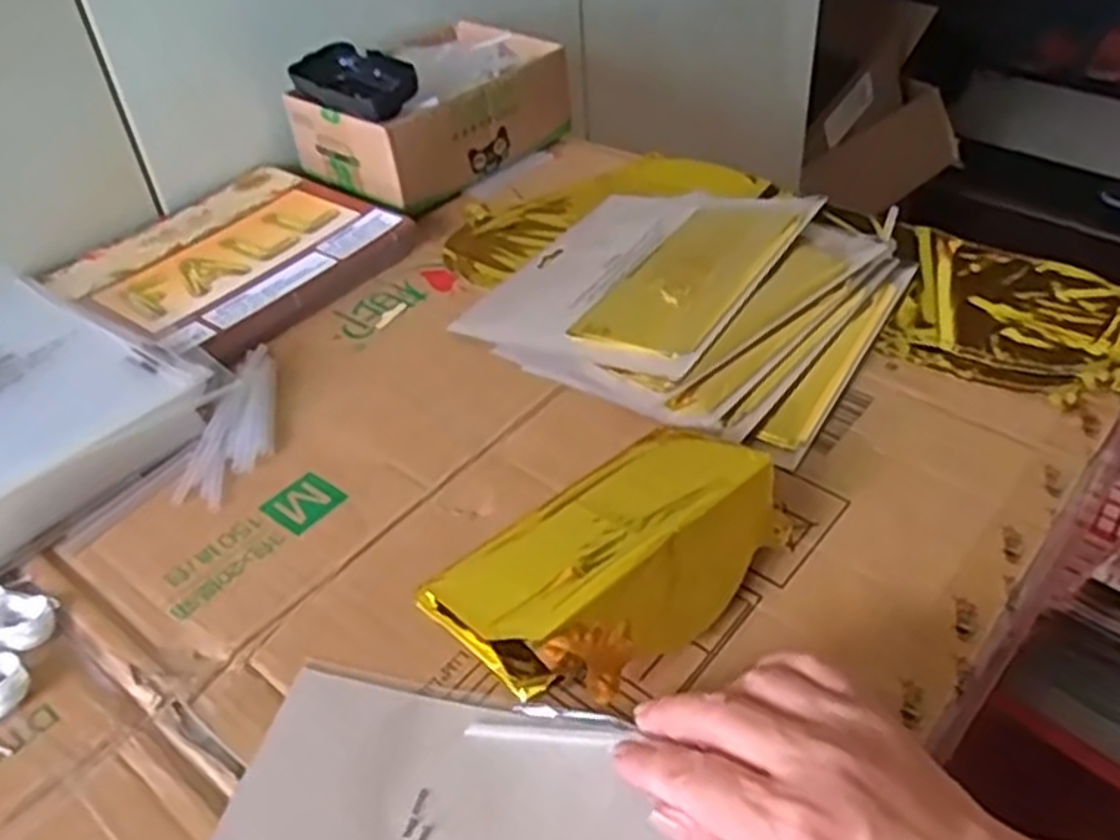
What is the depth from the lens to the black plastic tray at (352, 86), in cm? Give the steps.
Opposite edges: (297, 61), (411, 99)
Real size across the line of sight ≈ 8.5 cm
Size in pixels = √((411 − 297)² + (99 − 61)²) = 120 px
Focal length ≈ 950 px
Distance = focal length × real size / size in pixels = 950 × 8.5 / 120 = 67.3 cm
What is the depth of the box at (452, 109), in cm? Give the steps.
Opposite edges: (301, 167), (566, 59)
Real size across the line of sight ≈ 21.9 cm
Size in pixels = √((566 − 301)² + (167 − 59)²) = 286 px
Distance = focal length × real size / size in pixels = 950 × 21.9 / 286 = 72.7 cm
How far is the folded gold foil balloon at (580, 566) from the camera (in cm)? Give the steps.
Opposite edges: (475, 656), (770, 457)
Real size across the line of sight ≈ 15.5 cm
Size in pixels = √((770 − 475)² + (656 − 457)²) = 356 px
Distance = focal length × real size / size in pixels = 950 × 15.5 / 356 = 41.4 cm
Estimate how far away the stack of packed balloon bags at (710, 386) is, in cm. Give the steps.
Opposite edges: (450, 327), (885, 325)
Real size across the line of sight ≈ 26.0 cm
Size in pixels = √((885 − 450)² + (327 − 325)²) = 435 px
Distance = focal length × real size / size in pixels = 950 × 26.0 / 435 = 56.8 cm
